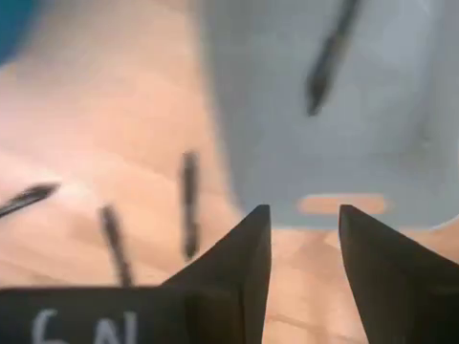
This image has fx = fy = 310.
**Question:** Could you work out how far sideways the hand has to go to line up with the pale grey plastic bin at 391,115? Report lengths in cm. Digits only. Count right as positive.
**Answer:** +7.5

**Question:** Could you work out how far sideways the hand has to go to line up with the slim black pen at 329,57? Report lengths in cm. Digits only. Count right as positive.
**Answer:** +2.6

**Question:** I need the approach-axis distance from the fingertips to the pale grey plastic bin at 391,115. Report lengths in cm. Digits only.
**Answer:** 13.6

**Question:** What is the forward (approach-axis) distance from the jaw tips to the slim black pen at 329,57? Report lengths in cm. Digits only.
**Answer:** 13.1

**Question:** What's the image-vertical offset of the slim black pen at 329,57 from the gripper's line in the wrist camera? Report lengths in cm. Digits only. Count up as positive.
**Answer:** +5.4

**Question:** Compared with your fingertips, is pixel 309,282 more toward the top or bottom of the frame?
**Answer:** bottom

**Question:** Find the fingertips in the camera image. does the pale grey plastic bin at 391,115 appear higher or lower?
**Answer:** higher

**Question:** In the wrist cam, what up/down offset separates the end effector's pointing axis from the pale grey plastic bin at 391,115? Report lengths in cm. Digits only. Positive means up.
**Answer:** +1.3

